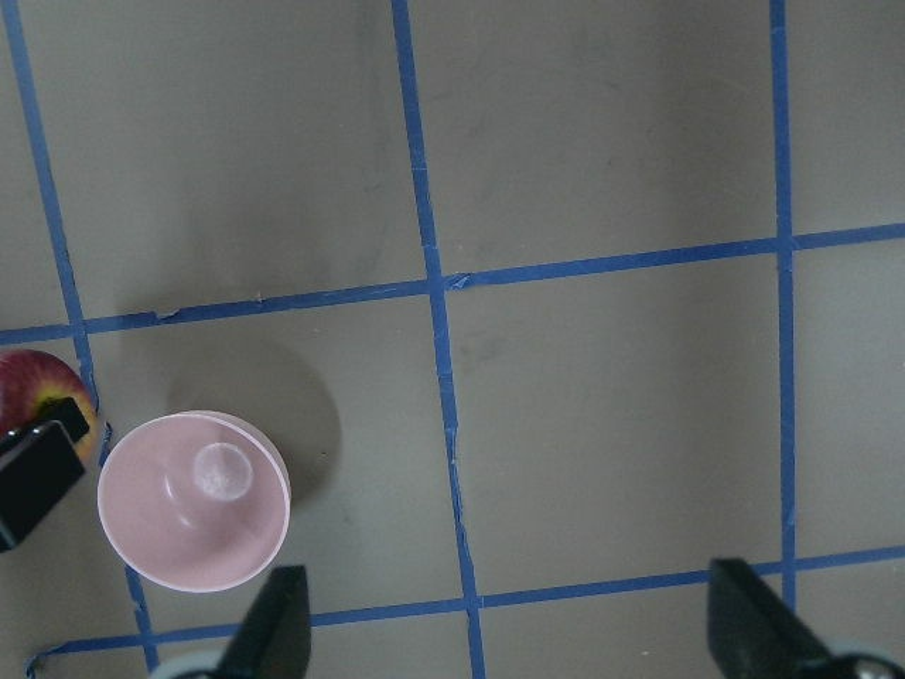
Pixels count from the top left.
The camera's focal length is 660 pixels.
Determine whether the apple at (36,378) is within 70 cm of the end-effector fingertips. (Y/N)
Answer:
Y.
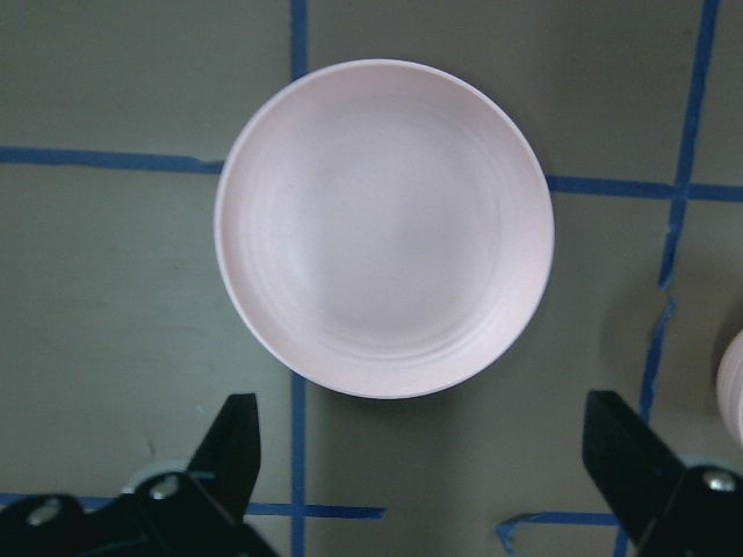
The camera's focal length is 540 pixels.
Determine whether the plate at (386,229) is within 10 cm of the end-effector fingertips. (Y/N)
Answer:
N.
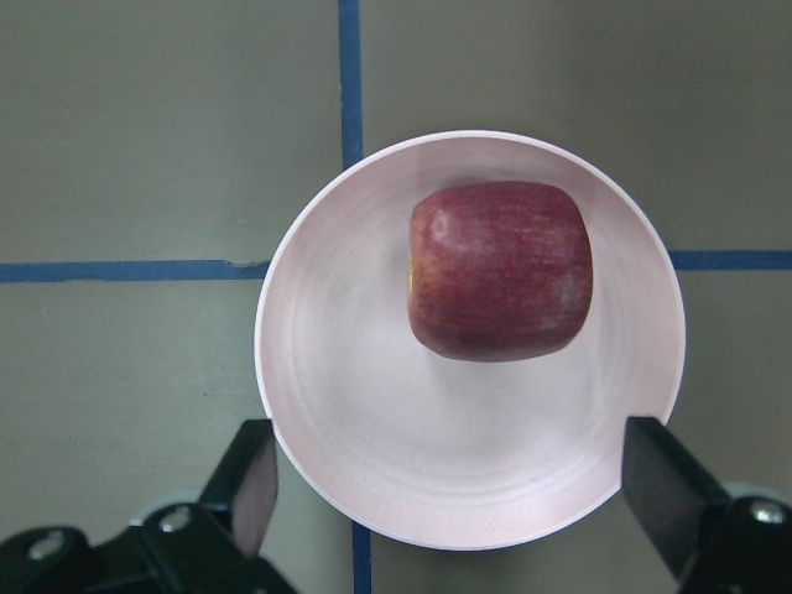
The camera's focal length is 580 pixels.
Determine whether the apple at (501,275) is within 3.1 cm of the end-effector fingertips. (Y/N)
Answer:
N.
